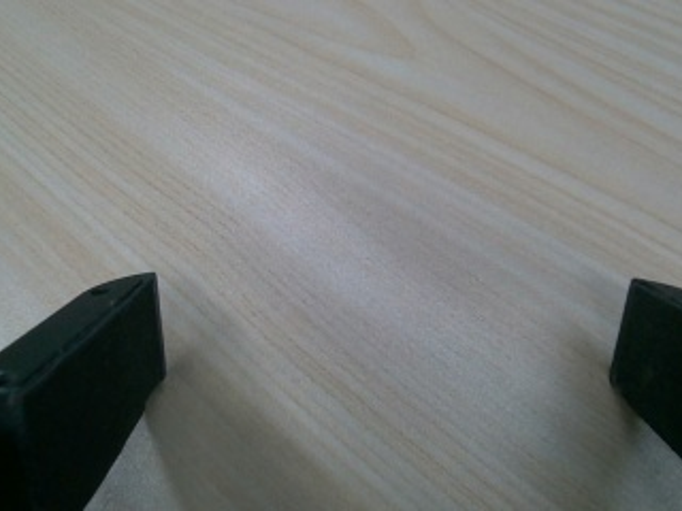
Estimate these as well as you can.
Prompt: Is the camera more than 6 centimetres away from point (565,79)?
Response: Yes.

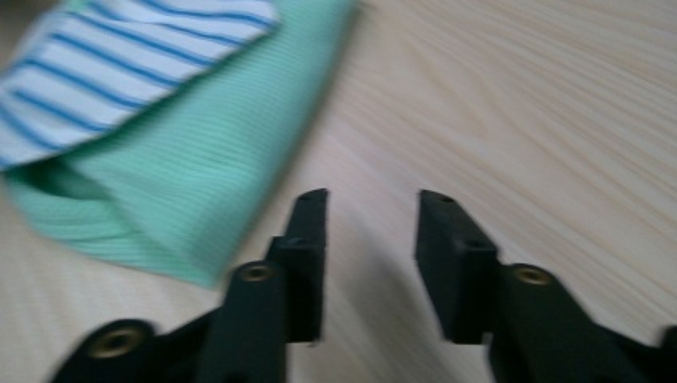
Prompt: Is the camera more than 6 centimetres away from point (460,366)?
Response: Yes.

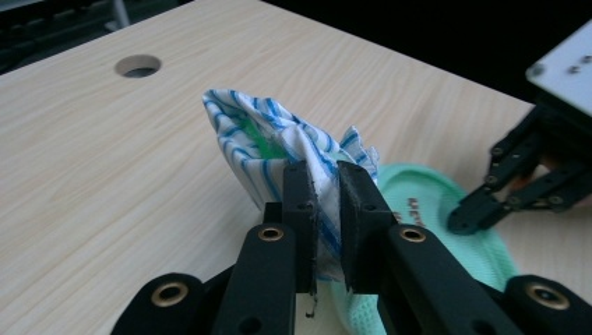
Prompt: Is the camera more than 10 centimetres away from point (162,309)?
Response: No.

